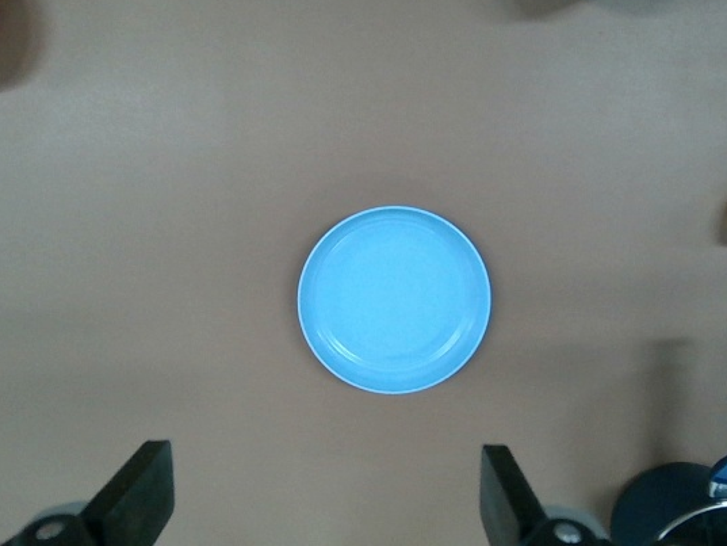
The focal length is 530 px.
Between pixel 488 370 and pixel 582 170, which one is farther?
pixel 488 370

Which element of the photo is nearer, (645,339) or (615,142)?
(615,142)

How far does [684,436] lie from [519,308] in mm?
245

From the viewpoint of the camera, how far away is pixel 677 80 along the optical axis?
0.517 m

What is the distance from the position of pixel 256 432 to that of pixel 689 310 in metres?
0.494

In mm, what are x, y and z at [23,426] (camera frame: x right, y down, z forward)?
(-388, 175, 598)

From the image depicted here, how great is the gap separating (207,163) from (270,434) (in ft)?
1.002

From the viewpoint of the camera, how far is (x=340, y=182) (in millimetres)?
542

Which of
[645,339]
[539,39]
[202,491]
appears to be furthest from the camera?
[202,491]

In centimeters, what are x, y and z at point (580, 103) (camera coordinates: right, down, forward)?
(21.9, -17.1, 52.3)

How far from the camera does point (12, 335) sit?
0.578 m

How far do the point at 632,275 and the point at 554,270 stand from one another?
0.277ft

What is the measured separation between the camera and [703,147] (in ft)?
1.734

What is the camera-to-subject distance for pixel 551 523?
0.359ft

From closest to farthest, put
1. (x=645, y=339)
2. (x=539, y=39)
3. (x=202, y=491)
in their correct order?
1. (x=539, y=39)
2. (x=645, y=339)
3. (x=202, y=491)

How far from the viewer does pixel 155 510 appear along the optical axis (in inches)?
5.45

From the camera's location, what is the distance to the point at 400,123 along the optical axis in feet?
1.739

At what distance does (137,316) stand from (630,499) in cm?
58.0

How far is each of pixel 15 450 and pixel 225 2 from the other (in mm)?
549

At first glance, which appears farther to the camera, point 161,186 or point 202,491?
point 202,491

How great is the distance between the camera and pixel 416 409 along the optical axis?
0.586m

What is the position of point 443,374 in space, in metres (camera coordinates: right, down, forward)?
(0.085, 0.108, 0.557)

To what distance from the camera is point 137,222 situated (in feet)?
1.814
